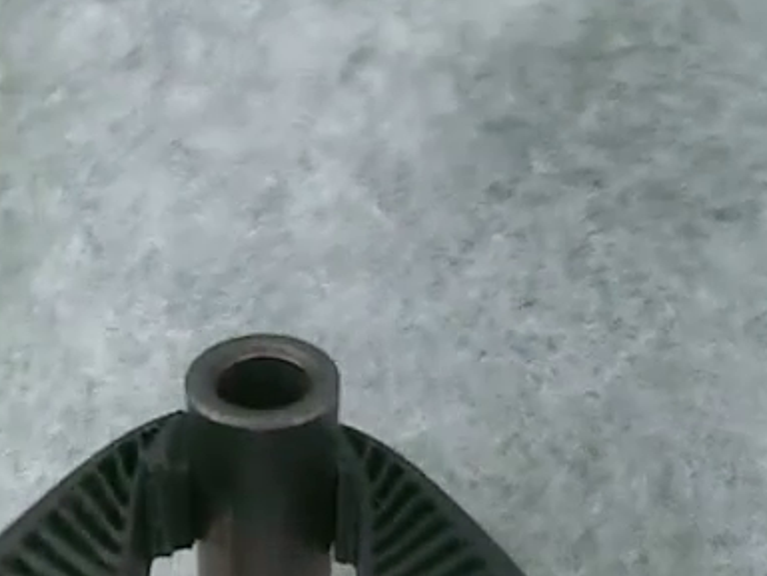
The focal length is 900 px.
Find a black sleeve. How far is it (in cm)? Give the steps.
Pixel: (262, 509)
Edge pixels: (150, 477), (337, 482)
Size in pixels = sqrt((337 - 150)^2 + (482 - 477)^2) = 187 px
Real size: about 2.5 cm
Depth = focal length * real size / size in pixels = 900 * 2.5 / 187 = 12.0 cm
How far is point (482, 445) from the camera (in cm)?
24.8
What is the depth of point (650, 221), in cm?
24.7
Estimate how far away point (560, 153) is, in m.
0.248
